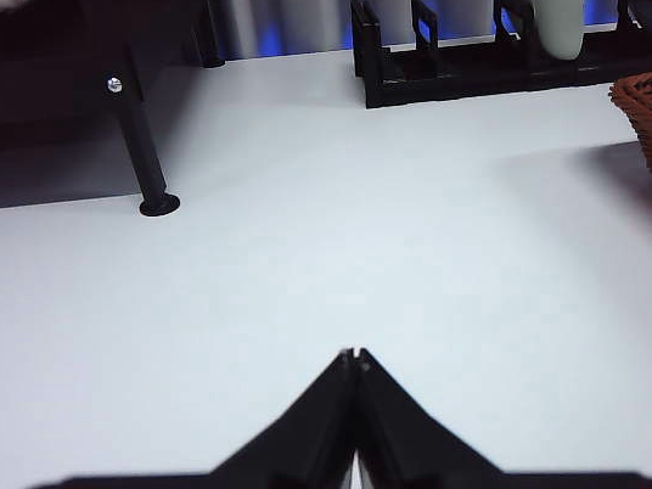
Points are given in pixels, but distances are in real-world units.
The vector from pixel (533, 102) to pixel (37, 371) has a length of 0.463 m.
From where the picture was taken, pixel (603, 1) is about 0.742 m away.
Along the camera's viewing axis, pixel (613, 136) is 0.448 m out.
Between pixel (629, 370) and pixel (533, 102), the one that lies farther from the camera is pixel (533, 102).
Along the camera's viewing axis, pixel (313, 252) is 0.346 m out.
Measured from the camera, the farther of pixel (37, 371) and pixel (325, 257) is pixel (325, 257).
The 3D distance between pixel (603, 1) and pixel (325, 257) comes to 0.646 m.
